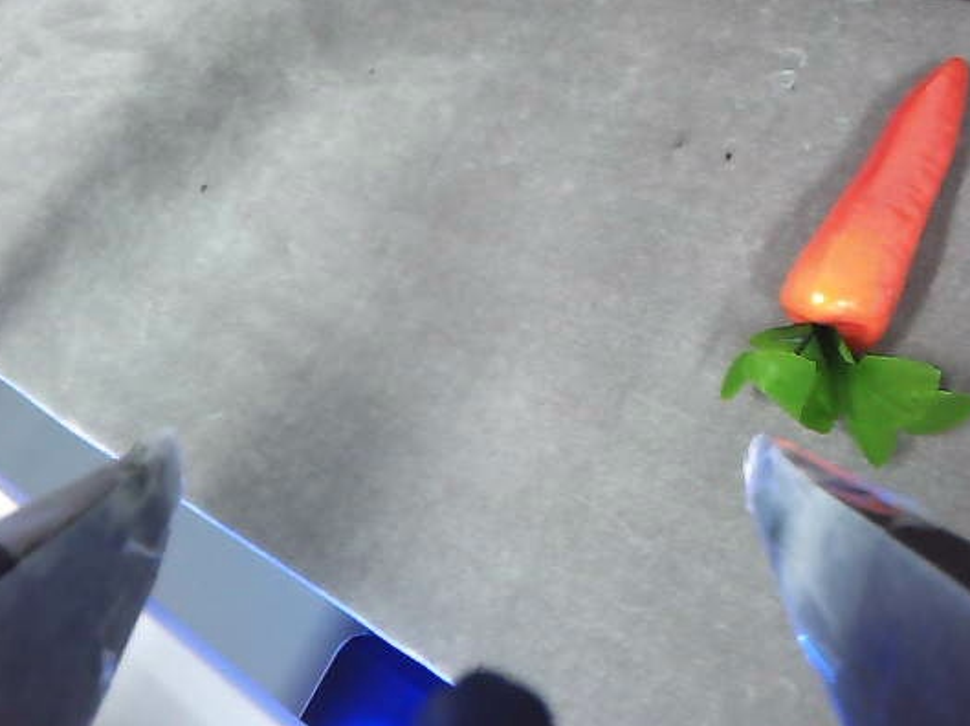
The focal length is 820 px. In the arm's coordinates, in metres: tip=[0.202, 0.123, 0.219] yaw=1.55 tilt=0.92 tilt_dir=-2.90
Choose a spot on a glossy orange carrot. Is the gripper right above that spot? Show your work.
Glossy orange carrot: pixel (846, 283)
Going straight down, the gripper lands at: (646, 634)
Offset right in the image ≈ 0.088 m
Offset up in the image ≈ 0.110 m
Image right, in the arm's axes = (cos(yaw), sin(yaw)) = (cos(1.55), sin(1.55)) = (0.021, 1.000)
Image up, in the arm's axes = (-sin(yaw), cos(yaw)) = (-1.000, 0.021)
Move = offset right × image right + offset up × image up = 0.088 × (0.021, 1.000) + 0.110 × (-1.000, 0.021) = (-0.108, 0.090) m
Goal = tip + move = (0.202, 0.123) + (-0.108, 0.090) = (0.094, 0.213) m
Distance to move = √((-0.108)² + 0.090²) = 0.141 m
Lined up (within 0.02 m)? 0.141 ≥ 0.02, so no
